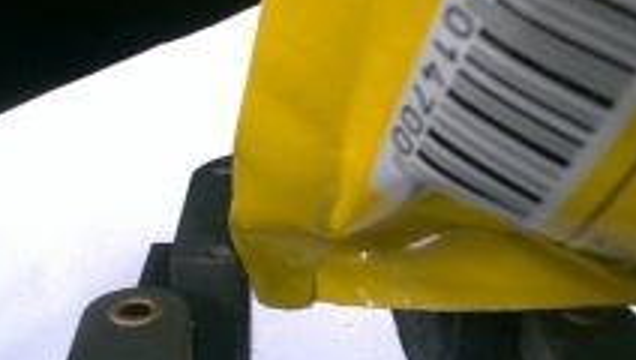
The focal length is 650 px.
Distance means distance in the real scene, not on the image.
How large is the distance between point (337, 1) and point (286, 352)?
0.647ft

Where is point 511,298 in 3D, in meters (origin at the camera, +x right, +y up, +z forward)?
(0.020, -0.012, 0.068)

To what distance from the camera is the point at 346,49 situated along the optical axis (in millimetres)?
61

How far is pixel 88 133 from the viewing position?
14.09 inches

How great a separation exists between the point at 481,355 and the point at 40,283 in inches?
9.84

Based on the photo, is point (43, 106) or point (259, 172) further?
point (43, 106)

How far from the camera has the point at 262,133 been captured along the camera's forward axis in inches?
2.67

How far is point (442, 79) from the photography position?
0.06 metres

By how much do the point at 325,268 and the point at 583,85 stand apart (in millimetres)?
37

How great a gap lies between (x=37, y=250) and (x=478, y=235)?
275 mm

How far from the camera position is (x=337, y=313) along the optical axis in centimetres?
24.8

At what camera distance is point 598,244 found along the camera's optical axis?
0.07 meters

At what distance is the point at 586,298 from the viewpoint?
6.7 centimetres

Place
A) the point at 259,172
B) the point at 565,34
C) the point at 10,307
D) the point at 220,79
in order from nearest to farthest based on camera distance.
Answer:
the point at 565,34, the point at 259,172, the point at 10,307, the point at 220,79

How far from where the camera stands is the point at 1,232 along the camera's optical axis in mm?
311

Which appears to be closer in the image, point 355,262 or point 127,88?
point 355,262

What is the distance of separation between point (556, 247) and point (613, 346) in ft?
0.04

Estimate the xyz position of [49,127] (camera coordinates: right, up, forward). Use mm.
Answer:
(-157, 31, 370)

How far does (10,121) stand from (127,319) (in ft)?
1.17

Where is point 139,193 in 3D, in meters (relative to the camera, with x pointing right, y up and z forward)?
(-0.088, -0.007, 0.316)

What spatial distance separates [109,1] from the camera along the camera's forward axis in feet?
2.64

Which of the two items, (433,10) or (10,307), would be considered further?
(10,307)

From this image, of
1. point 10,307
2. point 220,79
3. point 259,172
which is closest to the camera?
point 259,172
